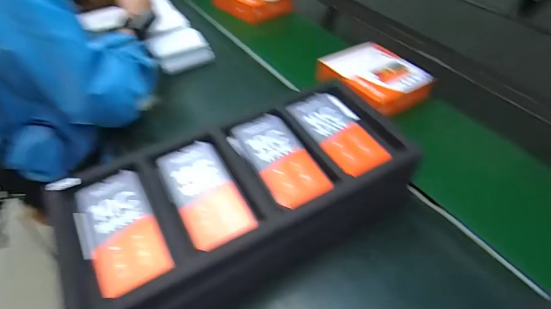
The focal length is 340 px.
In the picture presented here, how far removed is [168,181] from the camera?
1.555 feet

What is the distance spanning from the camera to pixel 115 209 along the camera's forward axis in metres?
0.45

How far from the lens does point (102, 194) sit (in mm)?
463

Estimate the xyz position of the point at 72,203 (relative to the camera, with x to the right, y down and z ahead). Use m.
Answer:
(-0.269, 0.066, 0.452)

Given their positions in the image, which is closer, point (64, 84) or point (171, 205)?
point (171, 205)

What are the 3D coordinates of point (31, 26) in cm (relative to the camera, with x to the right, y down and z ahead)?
(-36.6, -19.2, 51.2)

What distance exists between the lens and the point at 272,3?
107.2 cm

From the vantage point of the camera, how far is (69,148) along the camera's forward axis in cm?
67.6

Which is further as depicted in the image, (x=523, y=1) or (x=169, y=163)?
(x=523, y=1)

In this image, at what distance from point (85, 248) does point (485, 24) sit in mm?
1778

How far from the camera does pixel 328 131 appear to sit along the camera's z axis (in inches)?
21.18

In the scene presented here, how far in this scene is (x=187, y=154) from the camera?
509 mm

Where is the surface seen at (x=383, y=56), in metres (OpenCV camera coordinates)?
(0.271, -0.247, 0.861)

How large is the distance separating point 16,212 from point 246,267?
0.64 metres

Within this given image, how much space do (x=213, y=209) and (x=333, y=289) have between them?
0.683 feet

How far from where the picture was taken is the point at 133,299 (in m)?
0.38

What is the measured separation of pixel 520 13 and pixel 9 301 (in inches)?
90.00

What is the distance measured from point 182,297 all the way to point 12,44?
1.508 feet

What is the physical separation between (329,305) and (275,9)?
886mm

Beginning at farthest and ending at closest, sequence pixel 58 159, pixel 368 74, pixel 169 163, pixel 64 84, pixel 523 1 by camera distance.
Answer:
pixel 523 1
pixel 368 74
pixel 58 159
pixel 64 84
pixel 169 163

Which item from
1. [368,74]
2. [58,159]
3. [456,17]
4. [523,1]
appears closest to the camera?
[58,159]

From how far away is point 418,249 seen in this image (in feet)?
1.70

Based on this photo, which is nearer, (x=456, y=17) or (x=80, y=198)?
(x=80, y=198)
